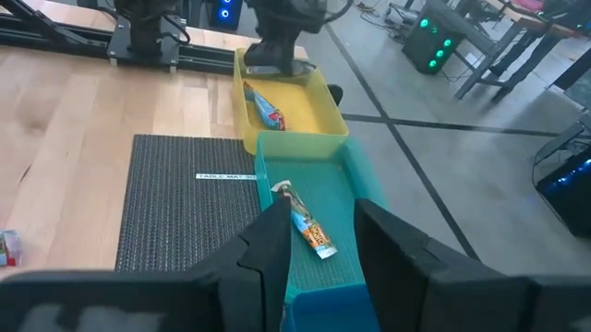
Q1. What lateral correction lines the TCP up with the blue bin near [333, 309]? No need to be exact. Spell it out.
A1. Four centimetres right

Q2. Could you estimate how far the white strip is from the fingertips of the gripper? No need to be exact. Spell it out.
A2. Thirty-nine centimetres

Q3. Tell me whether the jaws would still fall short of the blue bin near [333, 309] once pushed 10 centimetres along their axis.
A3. Yes

